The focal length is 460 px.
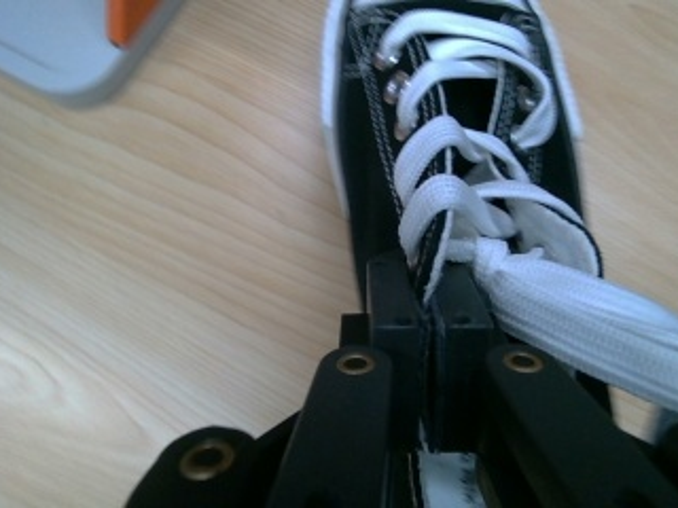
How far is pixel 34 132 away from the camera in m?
0.20

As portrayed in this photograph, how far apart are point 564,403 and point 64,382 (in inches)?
7.27

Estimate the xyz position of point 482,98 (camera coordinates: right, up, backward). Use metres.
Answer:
(0.043, 0.047, -0.136)

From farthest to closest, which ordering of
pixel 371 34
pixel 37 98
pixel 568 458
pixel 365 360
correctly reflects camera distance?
pixel 37 98
pixel 371 34
pixel 365 360
pixel 568 458

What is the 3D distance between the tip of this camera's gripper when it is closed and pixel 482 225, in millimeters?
21

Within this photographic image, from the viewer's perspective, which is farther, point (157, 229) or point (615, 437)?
point (157, 229)

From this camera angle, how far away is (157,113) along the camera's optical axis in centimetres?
20.6

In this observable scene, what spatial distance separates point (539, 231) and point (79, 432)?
177 mm

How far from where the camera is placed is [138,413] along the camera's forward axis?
0.18m

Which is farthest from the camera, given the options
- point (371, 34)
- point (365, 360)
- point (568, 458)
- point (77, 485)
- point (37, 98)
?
point (37, 98)

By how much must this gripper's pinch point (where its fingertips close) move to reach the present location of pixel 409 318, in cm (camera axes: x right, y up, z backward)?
(-0.5, -0.5, 3.2)

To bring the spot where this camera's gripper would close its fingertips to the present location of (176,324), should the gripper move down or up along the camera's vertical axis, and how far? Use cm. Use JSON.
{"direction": "down", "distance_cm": 2.2}

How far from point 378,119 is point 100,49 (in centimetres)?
13.6

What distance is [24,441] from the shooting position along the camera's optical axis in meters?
0.18

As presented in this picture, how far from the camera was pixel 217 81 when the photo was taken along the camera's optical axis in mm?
210

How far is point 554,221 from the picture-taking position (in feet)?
0.36

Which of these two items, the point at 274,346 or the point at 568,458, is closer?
the point at 568,458

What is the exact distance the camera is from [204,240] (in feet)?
0.64

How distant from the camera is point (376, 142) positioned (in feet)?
0.43

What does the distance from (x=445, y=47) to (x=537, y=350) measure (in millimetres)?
96

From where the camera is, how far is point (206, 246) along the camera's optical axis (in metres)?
0.20

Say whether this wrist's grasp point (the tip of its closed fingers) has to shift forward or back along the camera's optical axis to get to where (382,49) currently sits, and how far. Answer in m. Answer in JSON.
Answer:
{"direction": "forward", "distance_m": 0.022}

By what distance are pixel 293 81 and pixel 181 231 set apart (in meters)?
0.08

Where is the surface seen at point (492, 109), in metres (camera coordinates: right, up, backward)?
(0.045, 0.043, -0.132)

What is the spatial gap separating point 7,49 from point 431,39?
0.17m

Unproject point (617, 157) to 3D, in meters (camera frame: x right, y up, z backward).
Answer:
(0.134, 0.046, -0.211)

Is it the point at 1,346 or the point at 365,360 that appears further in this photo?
the point at 1,346
